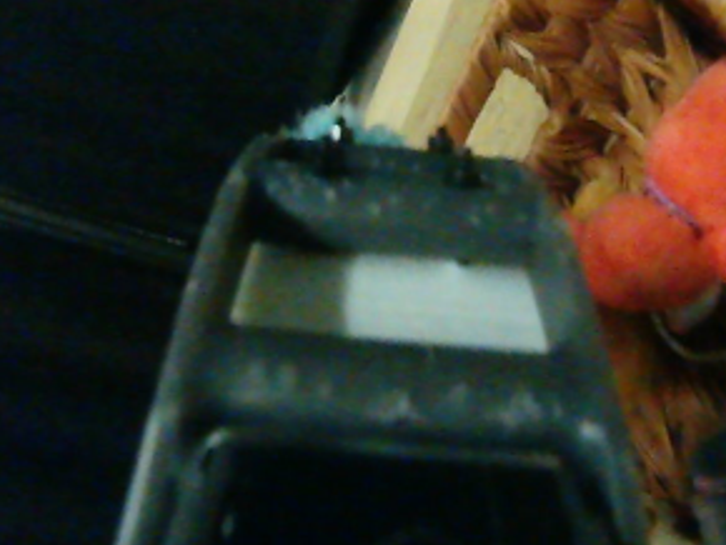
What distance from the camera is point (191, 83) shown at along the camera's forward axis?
504 millimetres

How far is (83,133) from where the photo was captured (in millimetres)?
511

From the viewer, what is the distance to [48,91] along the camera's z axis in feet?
1.602

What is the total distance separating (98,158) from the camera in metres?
0.526

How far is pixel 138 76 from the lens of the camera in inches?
19.39

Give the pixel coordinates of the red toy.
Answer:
(719, 193)

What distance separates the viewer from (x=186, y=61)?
0.493m

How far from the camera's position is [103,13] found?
46.2 cm
